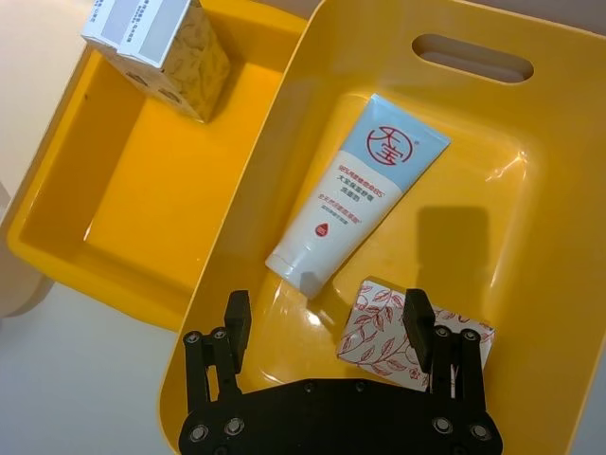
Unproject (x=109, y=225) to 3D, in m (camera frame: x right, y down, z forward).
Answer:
(-0.185, -0.002, 0.351)

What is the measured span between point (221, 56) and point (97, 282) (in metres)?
0.21

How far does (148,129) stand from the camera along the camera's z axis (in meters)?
0.35

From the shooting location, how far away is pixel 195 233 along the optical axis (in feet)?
1.12

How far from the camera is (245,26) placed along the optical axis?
29.1cm

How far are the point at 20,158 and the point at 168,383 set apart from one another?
31.9 cm

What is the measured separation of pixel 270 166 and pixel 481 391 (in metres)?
0.17

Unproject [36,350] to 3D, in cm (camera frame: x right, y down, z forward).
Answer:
(-25.5, 11.7, 35.0)

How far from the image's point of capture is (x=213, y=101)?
0.34 metres

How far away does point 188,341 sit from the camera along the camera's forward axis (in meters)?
0.14

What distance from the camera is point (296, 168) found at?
11.77 inches

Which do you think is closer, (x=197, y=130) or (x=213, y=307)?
(x=213, y=307)

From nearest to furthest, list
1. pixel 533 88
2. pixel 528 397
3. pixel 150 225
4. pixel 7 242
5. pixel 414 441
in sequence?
pixel 414 441 < pixel 528 397 < pixel 533 88 < pixel 7 242 < pixel 150 225

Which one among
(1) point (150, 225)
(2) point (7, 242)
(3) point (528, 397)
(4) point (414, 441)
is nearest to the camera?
(4) point (414, 441)

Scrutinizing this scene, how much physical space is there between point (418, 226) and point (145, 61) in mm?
241

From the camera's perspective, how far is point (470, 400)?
0.412 feet

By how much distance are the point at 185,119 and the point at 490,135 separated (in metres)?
0.27

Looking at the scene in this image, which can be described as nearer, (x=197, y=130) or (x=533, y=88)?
(x=533, y=88)

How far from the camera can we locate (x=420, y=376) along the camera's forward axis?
0.861 ft

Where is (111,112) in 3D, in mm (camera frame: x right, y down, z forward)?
(-170, -101, 325)

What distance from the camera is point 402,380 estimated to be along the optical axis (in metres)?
0.26

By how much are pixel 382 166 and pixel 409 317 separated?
0.17 metres

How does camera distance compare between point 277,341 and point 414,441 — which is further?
point 277,341
